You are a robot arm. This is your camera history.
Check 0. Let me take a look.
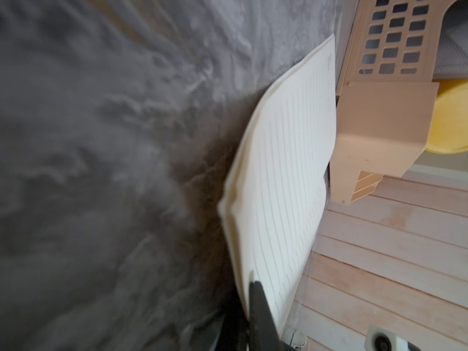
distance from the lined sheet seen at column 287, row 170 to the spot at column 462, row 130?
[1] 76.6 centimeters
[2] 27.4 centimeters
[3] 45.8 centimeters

[2] 27.4 centimeters

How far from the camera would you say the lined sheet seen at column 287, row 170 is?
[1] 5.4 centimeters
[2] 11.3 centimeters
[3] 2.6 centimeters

[2] 11.3 centimeters

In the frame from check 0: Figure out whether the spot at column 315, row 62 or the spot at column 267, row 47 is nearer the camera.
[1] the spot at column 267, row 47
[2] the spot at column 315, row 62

[1] the spot at column 267, row 47

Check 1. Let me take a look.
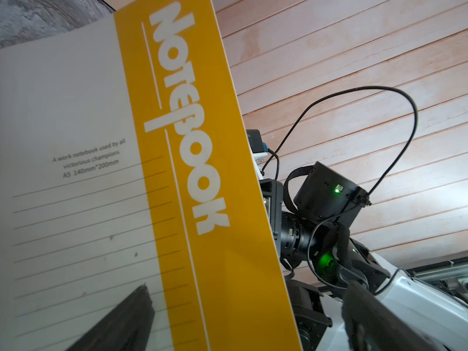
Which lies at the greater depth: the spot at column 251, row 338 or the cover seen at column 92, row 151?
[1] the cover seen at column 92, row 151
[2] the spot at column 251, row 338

[1] the cover seen at column 92, row 151

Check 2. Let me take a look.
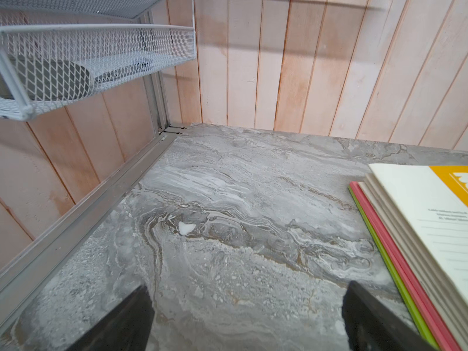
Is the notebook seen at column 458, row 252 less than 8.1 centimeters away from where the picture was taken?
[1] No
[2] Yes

[1] No

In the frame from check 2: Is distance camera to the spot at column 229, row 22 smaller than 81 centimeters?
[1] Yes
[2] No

[1] Yes

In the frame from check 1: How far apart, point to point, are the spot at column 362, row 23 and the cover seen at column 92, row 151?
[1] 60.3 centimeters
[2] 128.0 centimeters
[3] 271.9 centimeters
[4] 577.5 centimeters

[1] 60.3 centimeters

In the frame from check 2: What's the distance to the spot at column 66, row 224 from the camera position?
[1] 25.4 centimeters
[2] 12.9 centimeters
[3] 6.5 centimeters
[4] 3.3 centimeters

[1] 25.4 centimeters

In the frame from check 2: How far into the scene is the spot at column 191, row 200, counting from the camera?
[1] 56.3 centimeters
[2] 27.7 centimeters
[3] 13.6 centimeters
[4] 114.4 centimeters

[2] 27.7 centimeters

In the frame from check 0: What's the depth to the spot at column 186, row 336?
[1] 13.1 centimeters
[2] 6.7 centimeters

[2] 6.7 centimeters

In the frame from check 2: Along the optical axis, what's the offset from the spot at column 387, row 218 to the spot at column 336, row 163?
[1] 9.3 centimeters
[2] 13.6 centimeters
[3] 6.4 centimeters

[2] 13.6 centimeters

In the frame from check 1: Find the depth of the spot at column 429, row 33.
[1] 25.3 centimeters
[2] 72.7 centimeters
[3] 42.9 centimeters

[3] 42.9 centimeters

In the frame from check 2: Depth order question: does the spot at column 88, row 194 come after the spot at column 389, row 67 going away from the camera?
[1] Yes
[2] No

[2] No

